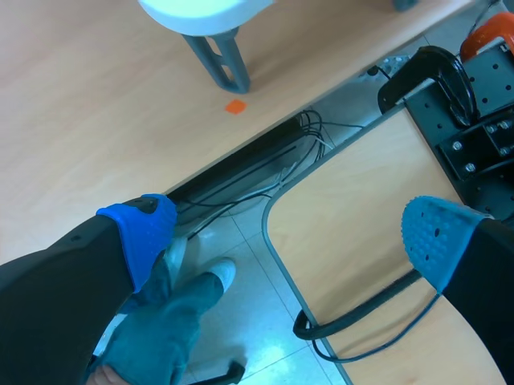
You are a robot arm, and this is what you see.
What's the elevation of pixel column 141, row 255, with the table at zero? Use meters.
~0.326 metres
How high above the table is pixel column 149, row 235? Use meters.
~0.322 metres
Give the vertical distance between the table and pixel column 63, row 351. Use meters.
~0.356 metres
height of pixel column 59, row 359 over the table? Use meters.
~0.357 metres
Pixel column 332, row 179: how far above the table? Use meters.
~0.000 metres
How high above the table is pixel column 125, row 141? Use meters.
~0.000 metres
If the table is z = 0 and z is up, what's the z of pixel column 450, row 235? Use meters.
~0.320 metres
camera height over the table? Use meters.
~0.421 metres
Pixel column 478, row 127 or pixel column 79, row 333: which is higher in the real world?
pixel column 79, row 333
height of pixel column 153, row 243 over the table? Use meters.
~0.319 metres
